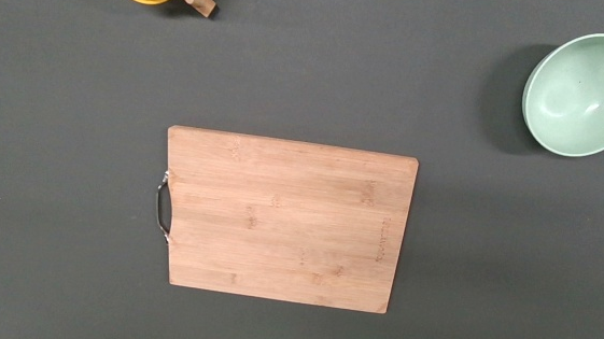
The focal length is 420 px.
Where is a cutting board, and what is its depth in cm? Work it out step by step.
Pixel: (286, 222)
Edges: (171, 205), (402, 236)
Apparent span = √((402 - 171)² + (236 - 205)²) = 233 px
Physical span ≈ 32.6 cm
Depth = focal length · physical span / apparent span = 420 · 32.6 / 233 = 58.8 cm
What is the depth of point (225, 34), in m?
0.512
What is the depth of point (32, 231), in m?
0.620
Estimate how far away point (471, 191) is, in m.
0.566
